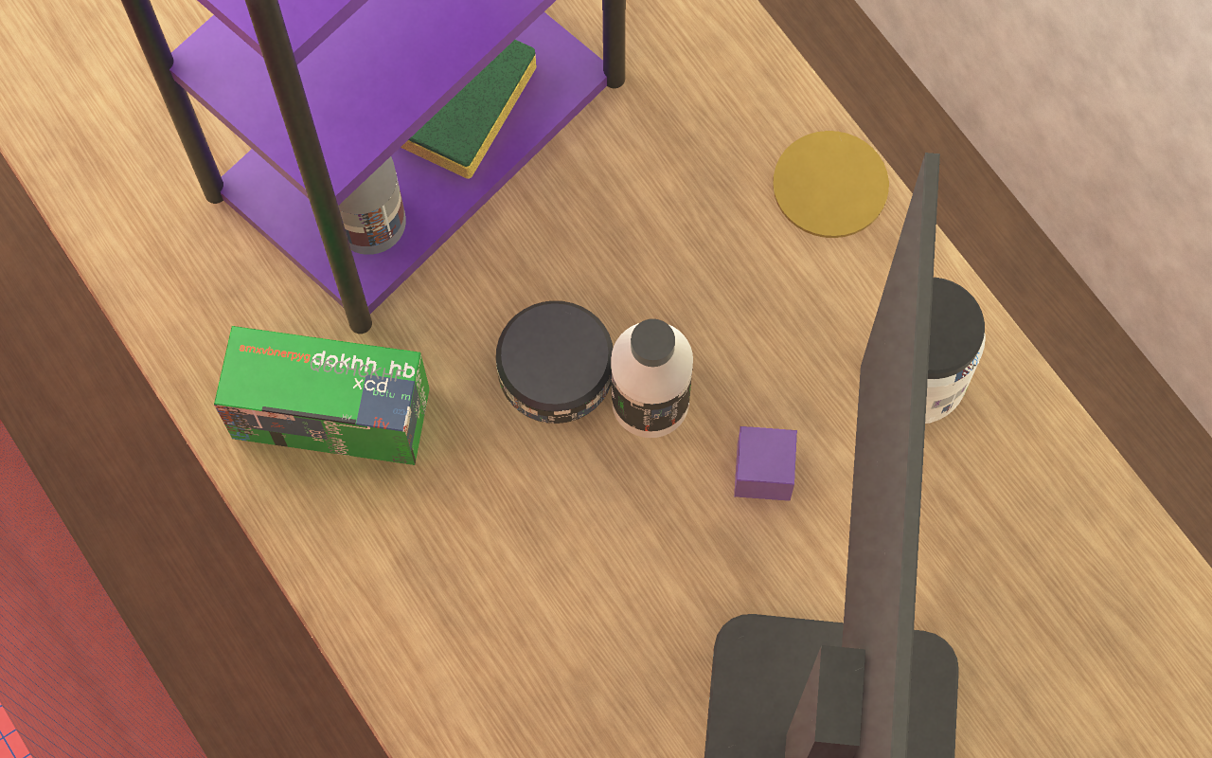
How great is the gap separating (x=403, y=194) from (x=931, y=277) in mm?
579

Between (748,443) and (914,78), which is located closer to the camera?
(748,443)

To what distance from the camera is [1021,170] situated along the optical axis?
88.33 inches

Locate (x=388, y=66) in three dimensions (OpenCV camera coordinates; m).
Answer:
(-0.144, -0.207, 1.426)

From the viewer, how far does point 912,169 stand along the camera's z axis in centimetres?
230.7

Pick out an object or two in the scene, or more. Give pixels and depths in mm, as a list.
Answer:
- box (323, 395): 1485 mm
- bottle (651, 378): 1462 mm

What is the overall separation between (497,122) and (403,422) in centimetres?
26.2

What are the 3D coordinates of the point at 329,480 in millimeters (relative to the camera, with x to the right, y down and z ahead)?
(-199, 73, 1544)

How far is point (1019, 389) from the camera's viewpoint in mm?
1564

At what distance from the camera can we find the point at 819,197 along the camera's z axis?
161.4 cm

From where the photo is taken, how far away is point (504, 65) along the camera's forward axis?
5.283 feet

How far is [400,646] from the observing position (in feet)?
4.927

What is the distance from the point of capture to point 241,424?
59.69 inches

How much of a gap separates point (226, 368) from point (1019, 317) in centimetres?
102.9

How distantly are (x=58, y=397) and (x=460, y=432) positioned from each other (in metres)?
0.812

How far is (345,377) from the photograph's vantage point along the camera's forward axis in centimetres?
148.9

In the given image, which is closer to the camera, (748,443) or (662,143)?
(748,443)

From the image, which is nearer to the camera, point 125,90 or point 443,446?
point 443,446
